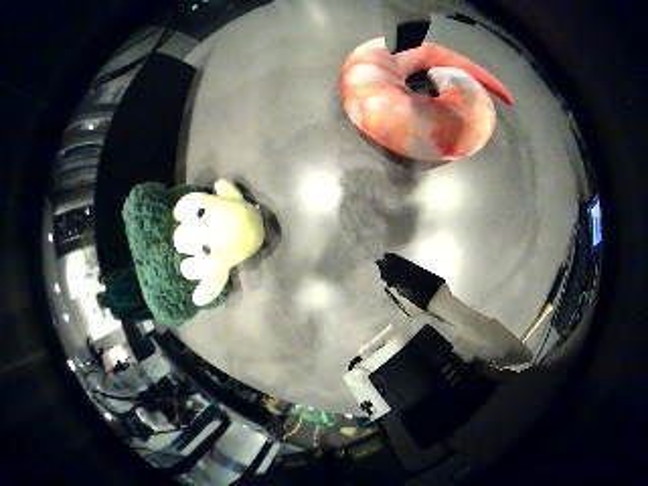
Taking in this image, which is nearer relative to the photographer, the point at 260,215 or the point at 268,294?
the point at 260,215

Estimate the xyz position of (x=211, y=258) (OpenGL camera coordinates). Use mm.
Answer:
(-85, -14, -103)

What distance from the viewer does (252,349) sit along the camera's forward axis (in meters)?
0.179

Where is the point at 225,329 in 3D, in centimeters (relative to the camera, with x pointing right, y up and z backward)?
(-14.5, -13.6, -18.8)

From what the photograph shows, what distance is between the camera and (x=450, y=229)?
98 millimetres

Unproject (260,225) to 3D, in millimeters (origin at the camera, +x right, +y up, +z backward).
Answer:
(-49, 11, -117)

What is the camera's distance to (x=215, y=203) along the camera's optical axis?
10.1 cm

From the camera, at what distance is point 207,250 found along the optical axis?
101mm

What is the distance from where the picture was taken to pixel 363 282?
0.123 meters

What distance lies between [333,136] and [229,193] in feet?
0.325

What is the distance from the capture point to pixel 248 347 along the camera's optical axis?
0.594 feet

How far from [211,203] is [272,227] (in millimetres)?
56

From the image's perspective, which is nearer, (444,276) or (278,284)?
(444,276)

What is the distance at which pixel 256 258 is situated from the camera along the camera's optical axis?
0.147 meters

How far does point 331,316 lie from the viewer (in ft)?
0.445

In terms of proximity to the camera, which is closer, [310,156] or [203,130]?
[310,156]

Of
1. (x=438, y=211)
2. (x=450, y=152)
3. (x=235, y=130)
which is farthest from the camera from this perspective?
(x=235, y=130)

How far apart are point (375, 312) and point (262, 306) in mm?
119

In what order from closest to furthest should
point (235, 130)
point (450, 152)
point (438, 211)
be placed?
1. point (450, 152)
2. point (438, 211)
3. point (235, 130)

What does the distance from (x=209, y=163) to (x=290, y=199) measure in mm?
125

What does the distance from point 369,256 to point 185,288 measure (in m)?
0.166

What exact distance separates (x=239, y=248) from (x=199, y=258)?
0.128 feet

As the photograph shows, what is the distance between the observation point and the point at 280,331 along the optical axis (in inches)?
6.15
